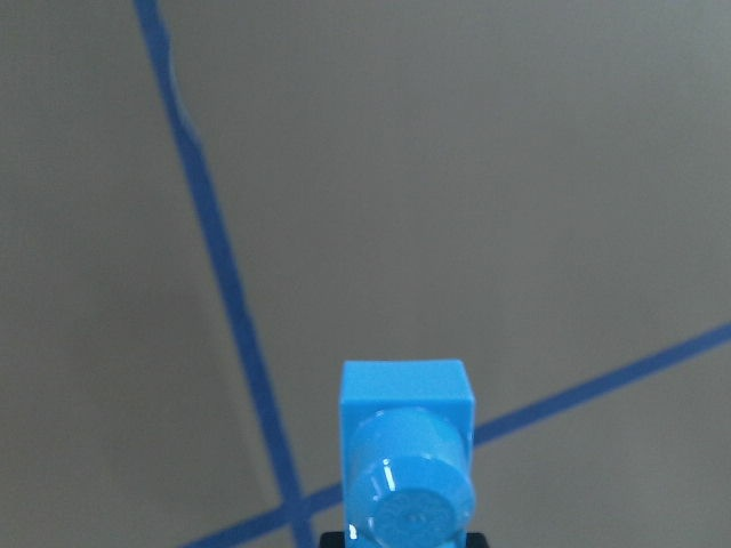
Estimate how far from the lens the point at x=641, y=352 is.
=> roughly 11.3 in
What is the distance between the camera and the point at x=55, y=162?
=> roughly 8.5 in
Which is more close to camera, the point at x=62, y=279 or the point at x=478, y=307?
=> the point at x=62, y=279
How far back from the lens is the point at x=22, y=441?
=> roughly 8.7 in
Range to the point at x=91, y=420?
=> roughly 8.9 in
